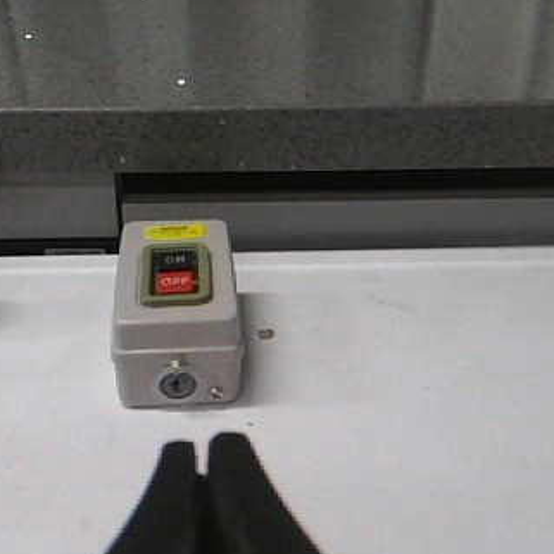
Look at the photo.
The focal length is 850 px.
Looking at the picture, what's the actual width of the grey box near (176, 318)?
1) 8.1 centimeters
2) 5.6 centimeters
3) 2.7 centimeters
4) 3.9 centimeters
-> 2)
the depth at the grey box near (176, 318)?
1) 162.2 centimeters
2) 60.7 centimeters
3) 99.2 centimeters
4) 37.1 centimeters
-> 4)
